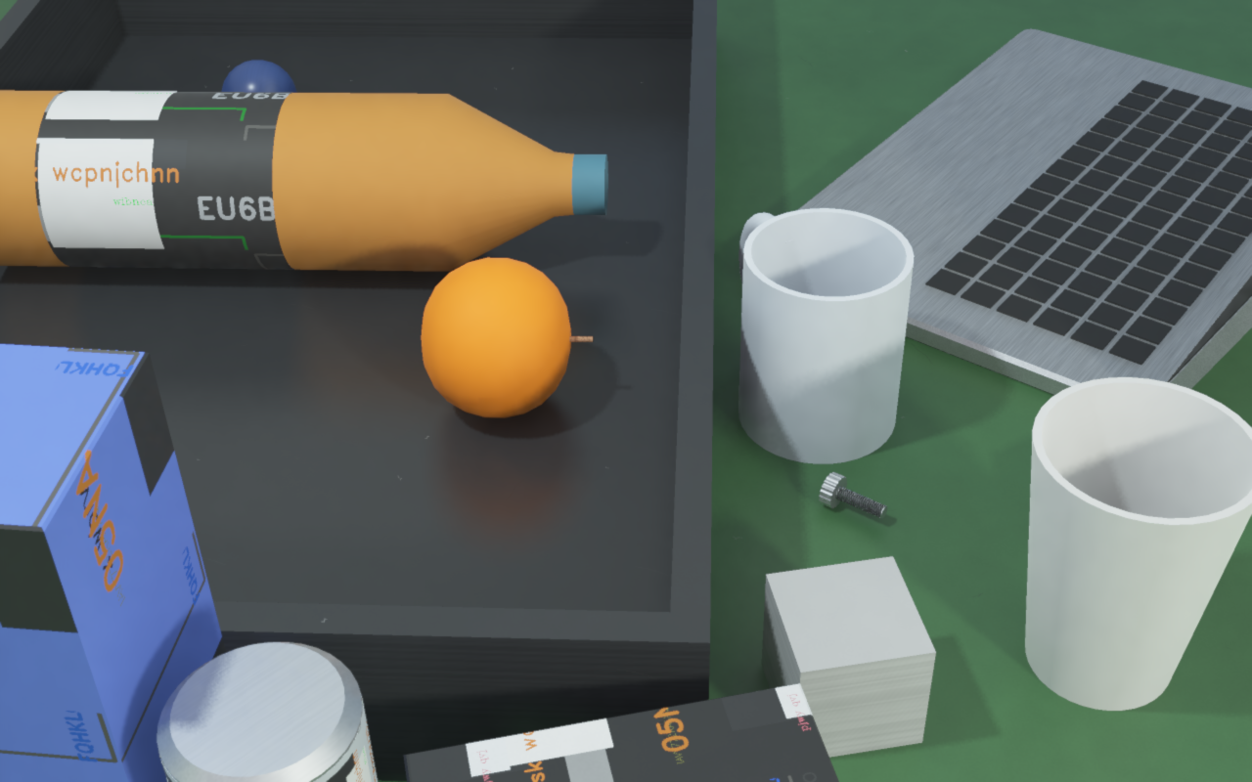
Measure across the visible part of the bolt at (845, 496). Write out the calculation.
Real span ≈ 2.8 cm
Endpoints: (822, 485), (883, 515)
Span in pixels = √((883 − 822)² + (515 − 485)²) = 68 px
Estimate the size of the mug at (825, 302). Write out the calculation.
Real span ≈ 11.1 cm
Endpoints: (825, 463), (826, 208)
Span in pixels = √((826 − 825)² + (463 − 208)²) = 255 px
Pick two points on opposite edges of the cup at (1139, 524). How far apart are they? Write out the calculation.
Real span ≈ 12.0 cm
Endpoints: (1133, 708), (1145, 379)
Span in pixels = √((1145 − 1133)² + (708 − 379)²) = 329 px
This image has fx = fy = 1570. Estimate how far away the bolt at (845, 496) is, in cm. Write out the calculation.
Depth = focal length × real span / span in pixels = 1570 × 2.8 / 68 = 64.6 cm
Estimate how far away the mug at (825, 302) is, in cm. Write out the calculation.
Depth = focal length × real span / span in pixels = 1570 × 11.1 / 255 = 68.3 cm
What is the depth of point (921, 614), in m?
0.614
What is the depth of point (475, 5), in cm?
100.3
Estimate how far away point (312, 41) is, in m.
1.016
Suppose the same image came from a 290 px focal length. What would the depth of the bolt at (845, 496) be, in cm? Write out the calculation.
Depth = focal length × real span / span in pixels = 290 × 2.8 / 68 = 11.9 cm
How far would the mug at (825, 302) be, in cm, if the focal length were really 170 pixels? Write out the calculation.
Depth = focal length × real span / span in pixels = 170 × 11.1 / 255 = 7.4 cm
